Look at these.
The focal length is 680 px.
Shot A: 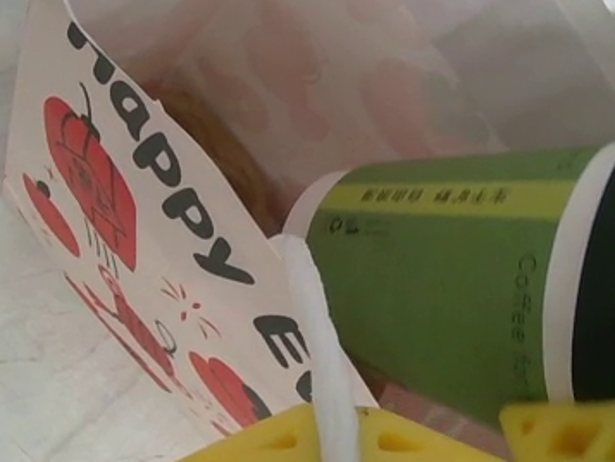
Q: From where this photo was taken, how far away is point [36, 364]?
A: 35.1 centimeters
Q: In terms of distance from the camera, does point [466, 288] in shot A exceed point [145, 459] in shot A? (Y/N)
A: N
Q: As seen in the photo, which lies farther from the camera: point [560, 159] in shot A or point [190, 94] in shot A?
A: point [190, 94] in shot A
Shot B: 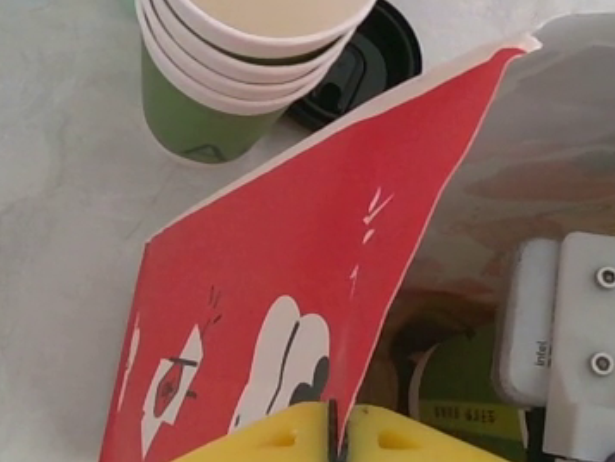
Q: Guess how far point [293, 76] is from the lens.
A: 26.1 centimeters
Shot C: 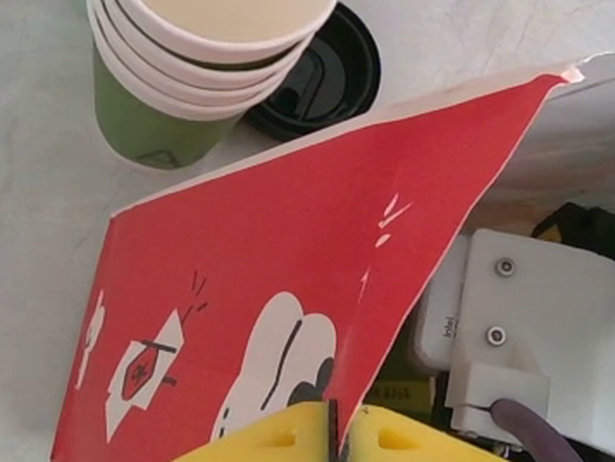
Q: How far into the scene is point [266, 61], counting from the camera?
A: 24.6 centimeters
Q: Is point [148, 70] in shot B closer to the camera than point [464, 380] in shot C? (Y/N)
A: N
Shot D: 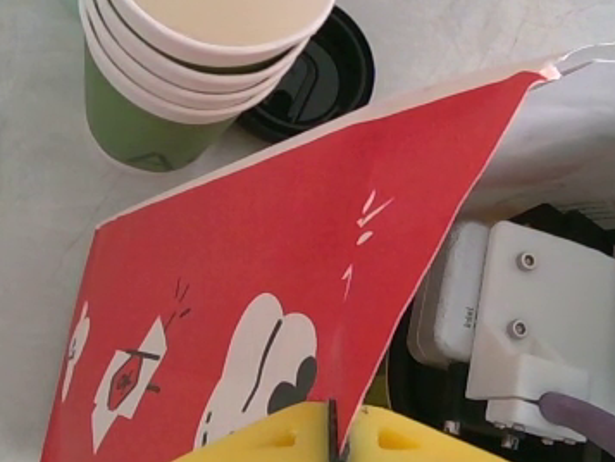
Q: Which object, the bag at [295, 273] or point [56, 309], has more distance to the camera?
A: point [56, 309]
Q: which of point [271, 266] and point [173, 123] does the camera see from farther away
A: point [173, 123]
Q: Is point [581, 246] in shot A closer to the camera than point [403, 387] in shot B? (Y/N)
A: Y
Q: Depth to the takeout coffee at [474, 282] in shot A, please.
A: 15.4 centimeters
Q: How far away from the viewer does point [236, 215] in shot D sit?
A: 15.6 centimeters
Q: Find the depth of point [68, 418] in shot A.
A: 35.4 centimeters
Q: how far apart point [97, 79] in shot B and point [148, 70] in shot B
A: 8.9 centimeters
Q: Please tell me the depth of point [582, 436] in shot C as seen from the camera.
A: 18.0 centimeters
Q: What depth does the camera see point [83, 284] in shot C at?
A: 34.0 centimeters
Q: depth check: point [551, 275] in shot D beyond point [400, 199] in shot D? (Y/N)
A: Y
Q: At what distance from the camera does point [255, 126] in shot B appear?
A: 31.7 centimeters
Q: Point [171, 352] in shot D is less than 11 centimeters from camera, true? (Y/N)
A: N
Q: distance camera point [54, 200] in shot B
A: 34.9 centimeters
